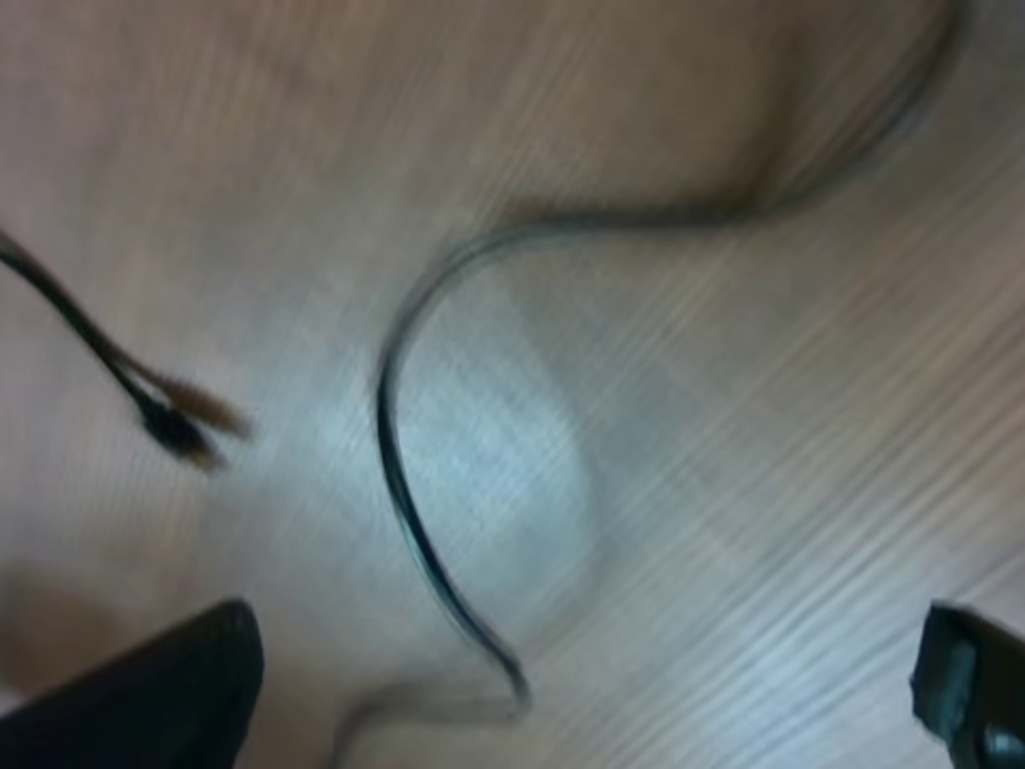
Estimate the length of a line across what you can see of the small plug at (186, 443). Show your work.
Physical size ≈ 2.5 cm
Opposite edges: (145, 402), (211, 469)
Apparent size = √((211 - 145)² + (469 - 402)²) = 94 px
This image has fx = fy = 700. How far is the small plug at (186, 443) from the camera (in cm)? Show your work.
Depth = focal length × physical size / apparent size = 700 × 2.5 / 94 = 18.6 cm
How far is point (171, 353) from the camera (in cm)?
17.4
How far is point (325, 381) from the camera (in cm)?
16.4
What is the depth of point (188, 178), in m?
0.152
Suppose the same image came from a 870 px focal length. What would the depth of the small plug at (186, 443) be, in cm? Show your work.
Depth = focal length × physical size / apparent size = 870 × 2.5 / 94 = 23.1 cm
